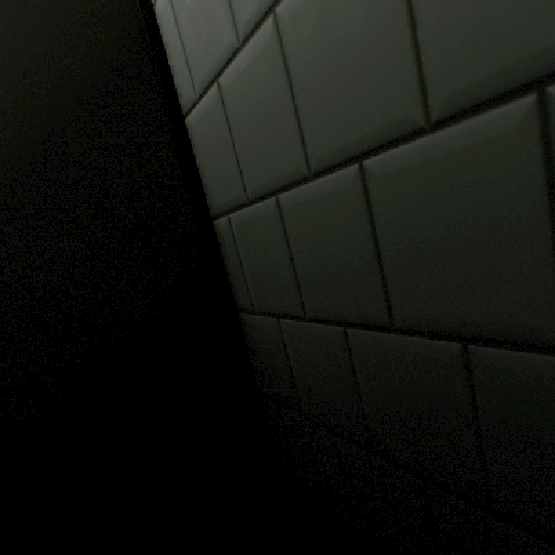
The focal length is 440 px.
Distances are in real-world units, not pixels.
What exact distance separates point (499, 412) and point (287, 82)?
1.86 ft

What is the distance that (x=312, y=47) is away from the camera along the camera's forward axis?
26.0 inches

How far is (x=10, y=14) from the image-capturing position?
0.96m

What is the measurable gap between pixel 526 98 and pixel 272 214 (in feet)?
1.71

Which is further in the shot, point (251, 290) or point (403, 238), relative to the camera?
point (251, 290)

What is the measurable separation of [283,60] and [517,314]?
511 millimetres

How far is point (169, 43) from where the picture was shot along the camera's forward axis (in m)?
1.10

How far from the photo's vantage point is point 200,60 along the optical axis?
3.21 feet

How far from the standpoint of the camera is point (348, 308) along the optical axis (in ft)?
2.44

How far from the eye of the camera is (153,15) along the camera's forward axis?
3.58 feet

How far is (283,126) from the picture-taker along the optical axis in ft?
2.54

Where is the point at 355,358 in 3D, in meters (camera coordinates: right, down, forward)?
(0.14, 0.14, 0.76)

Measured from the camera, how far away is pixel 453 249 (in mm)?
530

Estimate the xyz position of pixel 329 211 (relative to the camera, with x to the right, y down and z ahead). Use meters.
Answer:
(0.08, -0.10, 0.72)

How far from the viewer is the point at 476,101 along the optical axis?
465 millimetres

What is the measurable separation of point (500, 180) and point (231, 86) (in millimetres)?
597

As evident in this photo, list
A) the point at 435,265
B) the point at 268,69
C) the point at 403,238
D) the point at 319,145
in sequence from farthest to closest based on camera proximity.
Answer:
the point at 268,69 > the point at 319,145 > the point at 403,238 > the point at 435,265

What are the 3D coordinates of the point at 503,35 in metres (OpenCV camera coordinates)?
(0.20, -0.21, 0.43)

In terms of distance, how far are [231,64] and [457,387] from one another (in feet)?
2.28

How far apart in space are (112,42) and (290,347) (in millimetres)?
789

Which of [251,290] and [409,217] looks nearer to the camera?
[409,217]

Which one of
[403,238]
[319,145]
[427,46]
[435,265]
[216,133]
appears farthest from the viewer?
[216,133]
